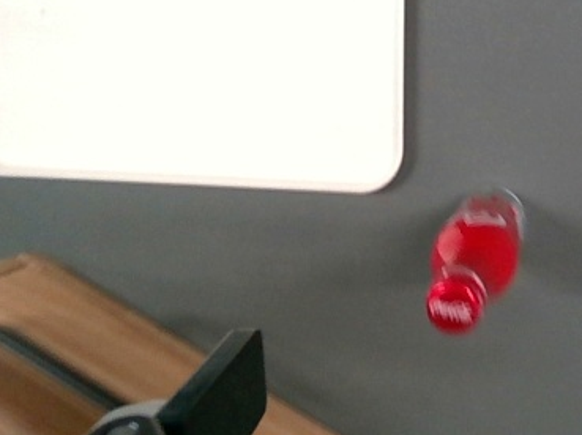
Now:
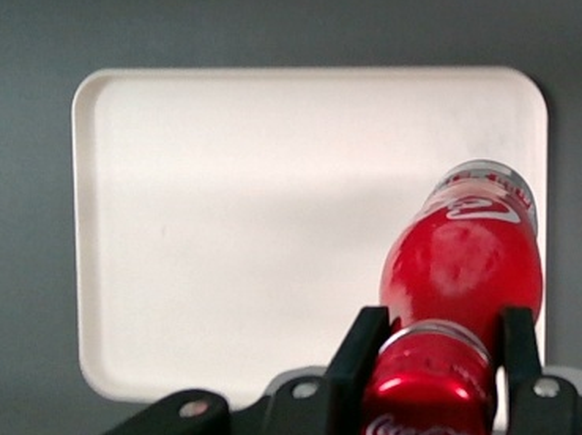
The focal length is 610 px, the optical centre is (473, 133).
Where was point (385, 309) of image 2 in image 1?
on the gripper
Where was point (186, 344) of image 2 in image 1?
[67, 121]
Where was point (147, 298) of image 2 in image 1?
[28, 77]
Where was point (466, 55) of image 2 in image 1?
out of view
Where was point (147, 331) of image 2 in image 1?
[29, 110]
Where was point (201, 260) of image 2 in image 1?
[79, 38]
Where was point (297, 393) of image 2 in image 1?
on the gripper
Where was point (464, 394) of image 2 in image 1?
moved
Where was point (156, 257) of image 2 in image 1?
[37, 36]
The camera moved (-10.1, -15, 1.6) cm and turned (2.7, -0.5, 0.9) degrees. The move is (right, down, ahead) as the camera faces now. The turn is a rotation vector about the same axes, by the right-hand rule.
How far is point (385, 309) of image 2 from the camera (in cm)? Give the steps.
Match in image 1: it moves with the camera, so can't triangulate
Depth ≈ 15.2 cm
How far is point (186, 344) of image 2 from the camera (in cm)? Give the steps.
Match in image 1: (67, 121)
Lens distortion: too large to triangulate
Depth ≈ 48.7 cm
